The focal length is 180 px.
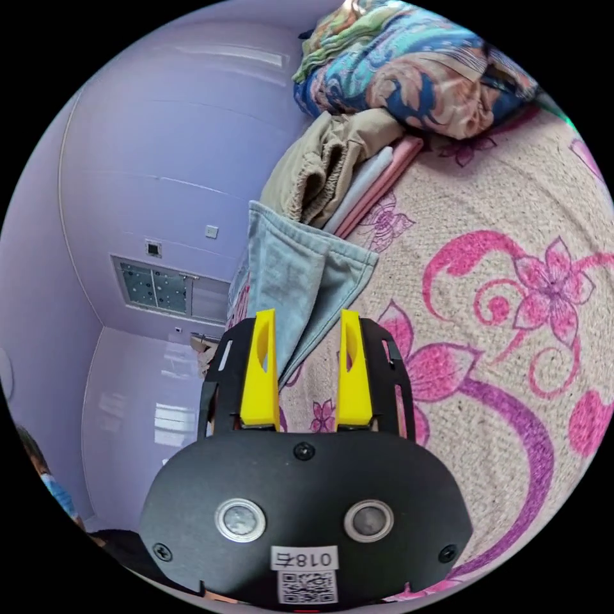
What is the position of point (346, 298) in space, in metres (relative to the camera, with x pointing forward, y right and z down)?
(0.199, 0.045, -0.017)

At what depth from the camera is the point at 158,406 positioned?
5.906ft

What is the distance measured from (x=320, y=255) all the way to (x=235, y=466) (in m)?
0.18

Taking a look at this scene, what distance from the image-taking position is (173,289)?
1.60 meters

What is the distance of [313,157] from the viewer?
0.548 ft

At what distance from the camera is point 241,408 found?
63mm

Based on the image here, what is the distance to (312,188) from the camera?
0.19 metres

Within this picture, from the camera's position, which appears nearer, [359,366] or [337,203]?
[359,366]

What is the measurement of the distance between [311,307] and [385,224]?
0.419ft

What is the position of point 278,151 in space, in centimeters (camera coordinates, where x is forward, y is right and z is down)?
(82.9, -16.7, -96.8)

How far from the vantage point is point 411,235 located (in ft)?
0.46

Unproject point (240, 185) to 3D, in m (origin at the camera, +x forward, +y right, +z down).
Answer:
(0.960, -0.423, -0.825)

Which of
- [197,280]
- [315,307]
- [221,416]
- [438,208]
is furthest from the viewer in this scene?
[197,280]

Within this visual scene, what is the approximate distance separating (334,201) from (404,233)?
0.09 metres

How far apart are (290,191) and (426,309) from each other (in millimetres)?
205

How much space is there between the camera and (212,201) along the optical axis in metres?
1.01

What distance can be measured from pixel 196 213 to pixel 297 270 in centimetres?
131.9

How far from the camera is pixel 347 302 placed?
19.7cm

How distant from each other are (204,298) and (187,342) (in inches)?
42.78

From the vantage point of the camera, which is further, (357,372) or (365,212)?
(365,212)

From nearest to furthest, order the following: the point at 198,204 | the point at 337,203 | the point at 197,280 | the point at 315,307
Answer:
the point at 337,203, the point at 315,307, the point at 198,204, the point at 197,280

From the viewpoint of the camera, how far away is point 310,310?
0.722ft

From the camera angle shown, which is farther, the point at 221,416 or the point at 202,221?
the point at 202,221
